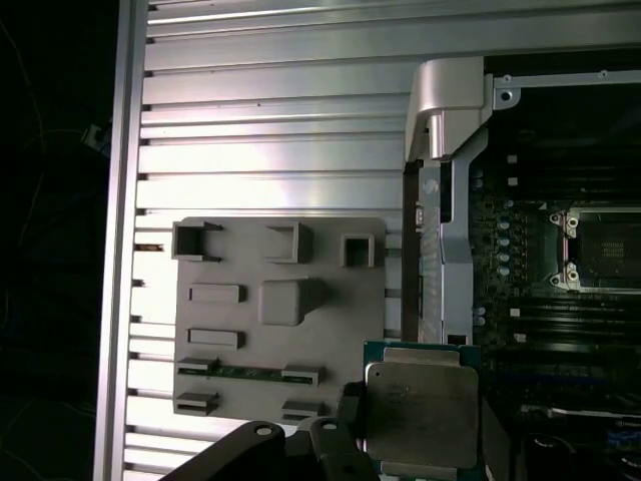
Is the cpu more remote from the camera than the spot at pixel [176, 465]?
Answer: no
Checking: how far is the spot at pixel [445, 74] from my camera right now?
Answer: 23 centimeters
